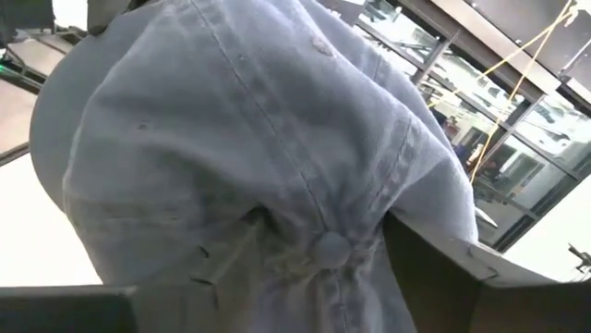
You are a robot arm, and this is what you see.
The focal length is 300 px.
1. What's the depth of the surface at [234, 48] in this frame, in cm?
9.2 cm
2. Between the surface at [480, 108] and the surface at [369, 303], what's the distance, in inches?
171.4 in
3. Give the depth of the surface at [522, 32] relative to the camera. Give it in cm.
335.1 cm
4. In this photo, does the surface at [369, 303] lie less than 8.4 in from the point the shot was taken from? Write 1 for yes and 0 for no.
1
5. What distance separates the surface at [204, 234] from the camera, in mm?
98 mm
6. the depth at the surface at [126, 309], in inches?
1.4 in
